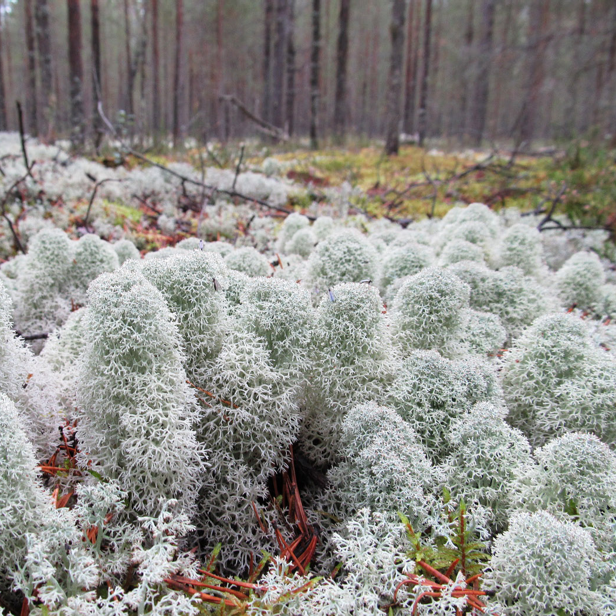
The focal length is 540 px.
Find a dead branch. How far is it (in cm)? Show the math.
Pixel: (205, 185)
Opposite edges: (127, 150), (290, 213)
Size in the image = sqrt((290 - 127)**2 + (213 - 150)**2) = 175 px
True size ~ 23.4 cm
Depth = focal length * true size / size in the image = 540 * 23.4 / 175 = 72.2 cm
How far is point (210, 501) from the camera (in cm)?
32.6
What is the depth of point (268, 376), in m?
0.324
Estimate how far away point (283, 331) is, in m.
0.339
